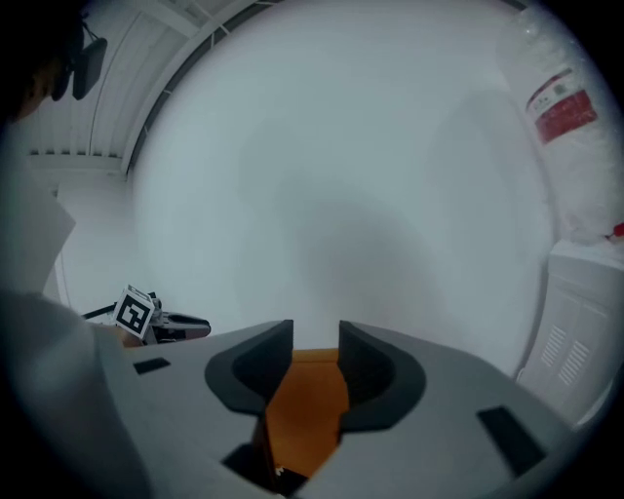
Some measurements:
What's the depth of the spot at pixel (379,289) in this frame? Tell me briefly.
The z-distance from the camera to the spot at pixel (379,289) is 29.3 centimeters.

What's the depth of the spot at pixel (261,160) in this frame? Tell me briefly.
The z-distance from the camera to the spot at pixel (261,160) is 35.7 centimeters.

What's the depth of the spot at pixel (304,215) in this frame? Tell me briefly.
The z-distance from the camera to the spot at pixel (304,215) is 33.4 centimeters.

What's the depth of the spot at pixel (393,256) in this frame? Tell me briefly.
The z-distance from the camera to the spot at pixel (393,256) is 27.6 centimeters.

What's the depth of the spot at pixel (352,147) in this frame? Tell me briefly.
The z-distance from the camera to the spot at pixel (352,147) is 27.4 centimeters.

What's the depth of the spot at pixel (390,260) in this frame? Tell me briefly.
The z-distance from the camera to the spot at pixel (390,260) is 27.9 centimeters.

